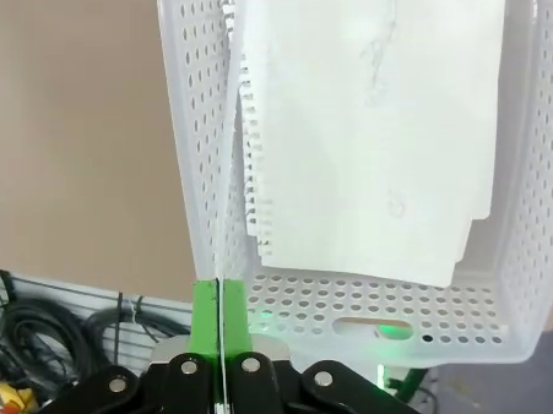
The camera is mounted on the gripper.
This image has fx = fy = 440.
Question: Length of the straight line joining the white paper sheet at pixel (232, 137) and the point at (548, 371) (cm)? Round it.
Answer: 174cm.

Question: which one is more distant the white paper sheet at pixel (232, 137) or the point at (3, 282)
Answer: The point at (3, 282).

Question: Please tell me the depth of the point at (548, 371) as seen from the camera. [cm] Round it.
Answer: 144cm.

